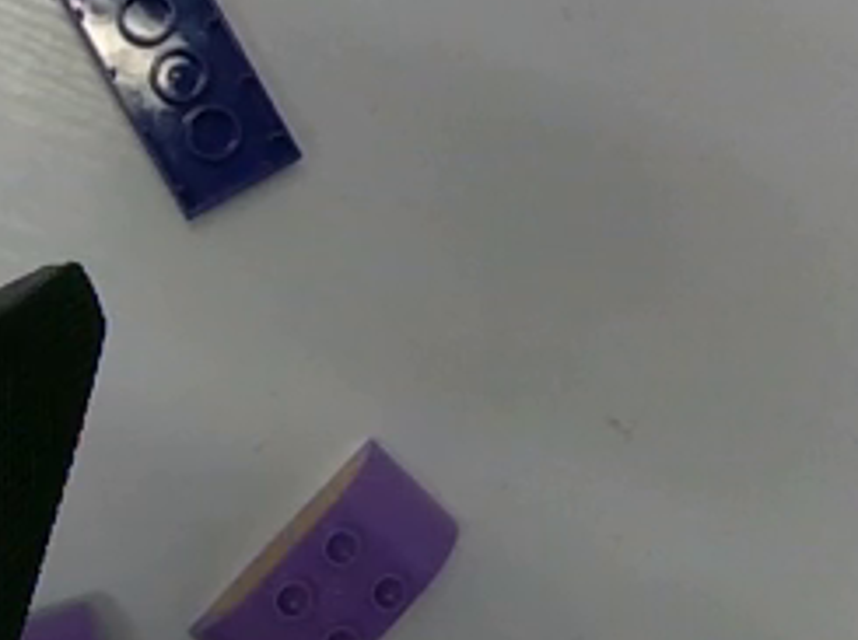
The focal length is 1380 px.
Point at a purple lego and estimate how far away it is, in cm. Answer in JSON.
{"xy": [365, 547], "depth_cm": 32.0}
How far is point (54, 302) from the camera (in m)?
0.138
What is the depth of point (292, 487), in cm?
33.5
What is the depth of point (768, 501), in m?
0.373
